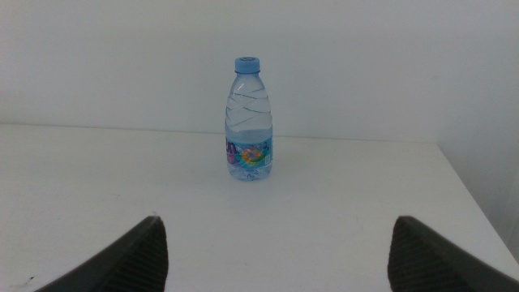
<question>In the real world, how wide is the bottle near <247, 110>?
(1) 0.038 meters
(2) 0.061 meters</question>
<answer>2</answer>
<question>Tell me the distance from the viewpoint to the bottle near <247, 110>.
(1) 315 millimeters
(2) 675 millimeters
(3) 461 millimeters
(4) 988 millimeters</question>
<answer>3</answer>
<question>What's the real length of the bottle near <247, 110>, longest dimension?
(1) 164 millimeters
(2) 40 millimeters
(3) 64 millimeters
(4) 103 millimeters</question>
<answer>1</answer>
